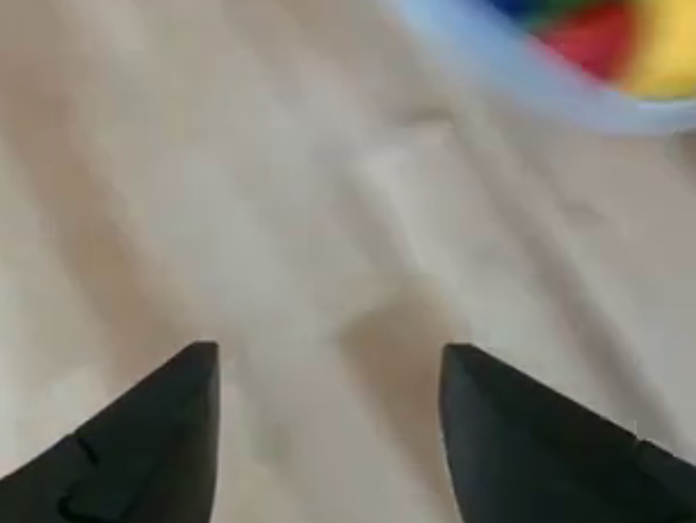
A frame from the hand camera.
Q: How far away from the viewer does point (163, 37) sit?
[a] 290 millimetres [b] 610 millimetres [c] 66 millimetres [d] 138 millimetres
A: a
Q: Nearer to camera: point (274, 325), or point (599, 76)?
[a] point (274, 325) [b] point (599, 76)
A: b
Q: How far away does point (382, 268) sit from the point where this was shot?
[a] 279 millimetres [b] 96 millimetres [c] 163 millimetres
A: a
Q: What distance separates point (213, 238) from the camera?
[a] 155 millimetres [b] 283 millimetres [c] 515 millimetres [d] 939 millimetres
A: b
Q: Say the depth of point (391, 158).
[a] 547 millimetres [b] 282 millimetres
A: b
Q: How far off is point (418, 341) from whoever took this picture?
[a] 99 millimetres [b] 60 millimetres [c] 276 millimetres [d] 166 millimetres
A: c
